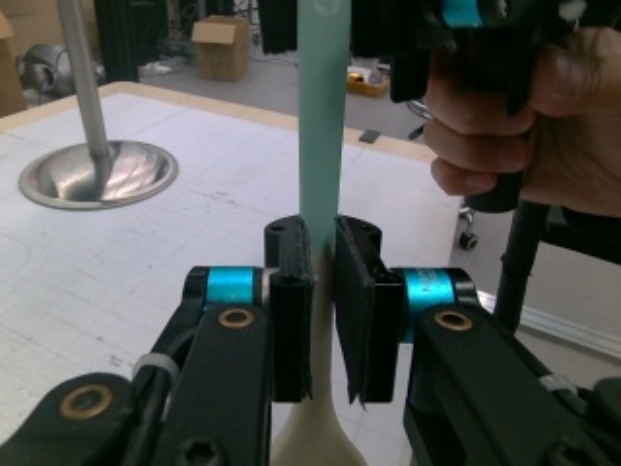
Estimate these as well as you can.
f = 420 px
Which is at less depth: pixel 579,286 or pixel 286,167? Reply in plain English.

Pixel 286,167 is in front.

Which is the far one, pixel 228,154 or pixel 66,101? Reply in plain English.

My answer is pixel 66,101.

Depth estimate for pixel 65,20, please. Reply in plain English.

The depth is 32.1 cm.

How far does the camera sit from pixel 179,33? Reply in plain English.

332.1 cm or so.

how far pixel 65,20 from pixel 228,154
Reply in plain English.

Roughly 19.7 cm.

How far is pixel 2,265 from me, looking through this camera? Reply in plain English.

Approximately 27.8 cm.

